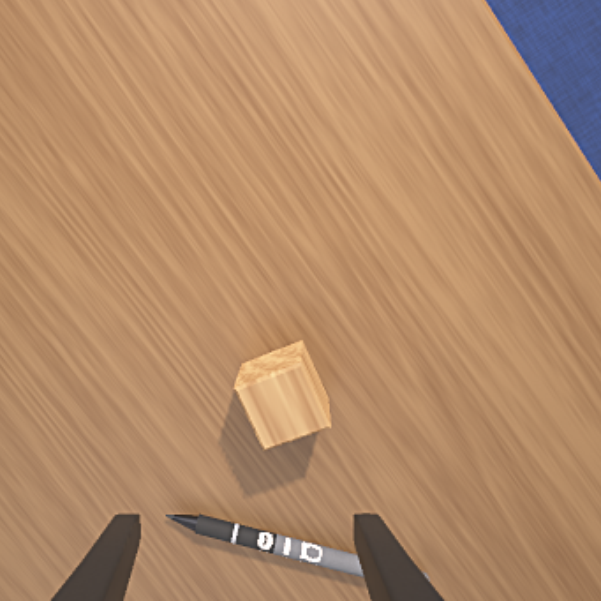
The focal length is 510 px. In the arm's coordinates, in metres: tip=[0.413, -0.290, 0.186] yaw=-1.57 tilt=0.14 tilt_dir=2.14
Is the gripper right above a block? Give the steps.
Block: pixel (282, 395)
Where the gripper would land: (279, 337)
Offset right in the picture: about 0.003 m
Offset up in the picture: about -0.015 m
Picture right, in the arm's axes = (cos(yaw), sin(yaw)) = (cos(-1.57), sin(-1.57)) = (0.001, -1.000)
Picture up, in the arm's axes = (-sin(yaw), cos(yaw)) = (1.000, 0.001)
Move = offset right * picture right + offset up * picture up = 0.003 * (0.001, -1.000) + (-0.015) * (1.000, 0.001) = (-0.015, -0.003) m
Target = tip + move = (0.413, -0.290) + (-0.015, -0.003) = (0.398, -0.293) m
Length of the move = sqrt((-0.015)^2 + (-0.003)^2) = 0.015 m
Lined up (within 0.02 m)? 0.015 < 0.02, so yes
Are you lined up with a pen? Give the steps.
Pen: pixel (272, 543)
Where the gripper would land: (279, 337)
Offset right in the picture: about -0.002 m
Offset up in the picture: about -0.101 m
Picture right, in the arm's axes = (cos(yaw), sin(yaw)) = (cos(-1.57), sin(-1.57)) = (0.001, -1.000)
Picture up, in the arm's axes = (-sin(yaw), cos(yaw)) = (1.000, 0.001)
Move = offset right * picture right + offset up * picture up = -0.002 * (0.001, -1.000) + (-0.101) * (1.000, 0.001) = (-0.101, 0.002) m
Target = tip + move = (0.413, -0.290) + (-0.101, 0.002) = (0.312, -0.288) m
Length of the move = sqrt((-0.101)^2 + 0.002^2) = 0.101 m
Lined up (within 0.02 m)? 0.101 >= 0.02, so no
